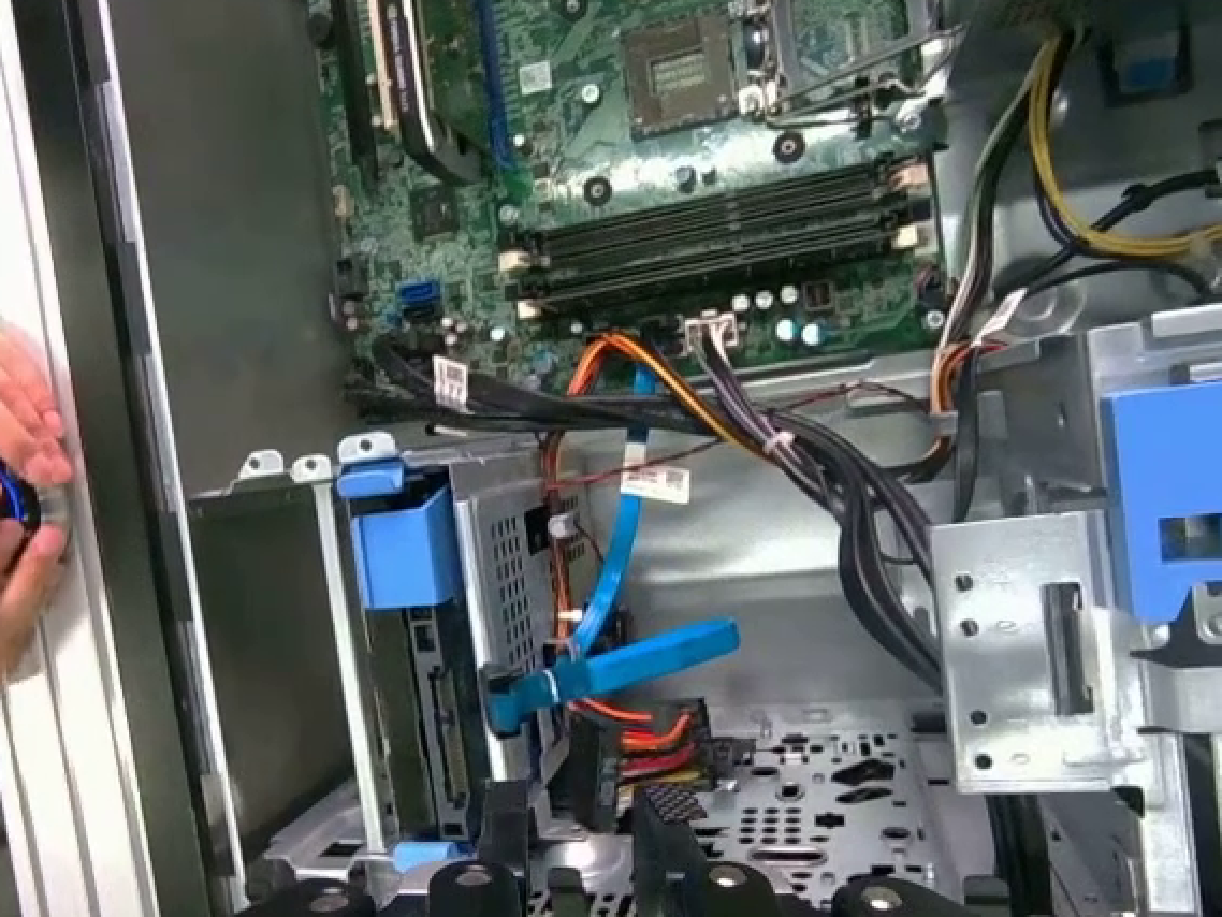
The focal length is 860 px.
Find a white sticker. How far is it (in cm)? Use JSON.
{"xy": [537, 76], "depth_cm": 34.9}
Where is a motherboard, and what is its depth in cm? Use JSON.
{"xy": [660, 155], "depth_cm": 33.6}
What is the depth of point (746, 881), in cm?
11.3
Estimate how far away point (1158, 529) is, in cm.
16.5
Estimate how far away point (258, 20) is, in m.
0.332
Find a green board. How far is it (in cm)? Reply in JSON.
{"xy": [585, 48], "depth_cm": 34.2}
